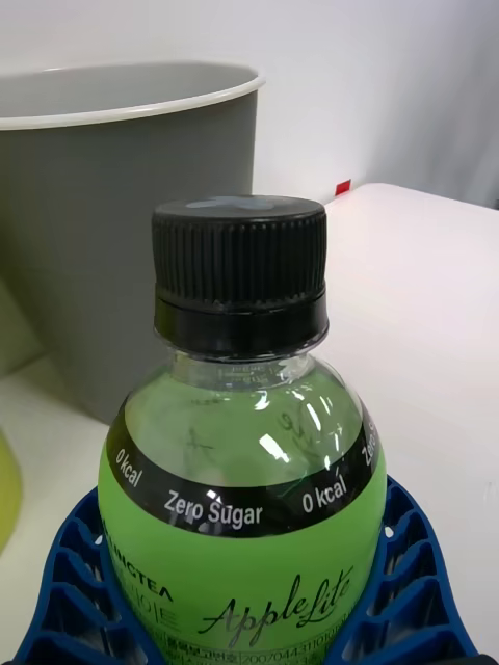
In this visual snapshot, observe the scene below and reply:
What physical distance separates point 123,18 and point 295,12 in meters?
0.212

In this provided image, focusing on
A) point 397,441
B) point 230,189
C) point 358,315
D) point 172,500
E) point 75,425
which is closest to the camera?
point 172,500

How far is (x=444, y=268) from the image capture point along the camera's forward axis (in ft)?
1.617

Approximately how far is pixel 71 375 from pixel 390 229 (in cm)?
46.9

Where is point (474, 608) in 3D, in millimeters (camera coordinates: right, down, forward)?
(124, 150, 222)

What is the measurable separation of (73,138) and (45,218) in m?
0.047

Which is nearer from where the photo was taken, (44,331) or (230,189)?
(230,189)

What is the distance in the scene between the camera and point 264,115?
19.31 inches

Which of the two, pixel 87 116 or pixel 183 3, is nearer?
pixel 87 116

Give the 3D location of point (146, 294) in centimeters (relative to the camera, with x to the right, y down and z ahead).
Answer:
(-6.0, -2.3, 23.9)

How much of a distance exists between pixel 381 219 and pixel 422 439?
0.394m

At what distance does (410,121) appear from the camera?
68.0cm

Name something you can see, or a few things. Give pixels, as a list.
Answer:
- black cap [241, 273]

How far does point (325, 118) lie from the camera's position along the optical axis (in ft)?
1.819

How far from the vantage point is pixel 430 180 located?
2.704ft

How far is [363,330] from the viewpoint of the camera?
410 millimetres

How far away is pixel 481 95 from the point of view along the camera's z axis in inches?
30.80

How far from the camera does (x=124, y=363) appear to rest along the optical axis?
276 mm
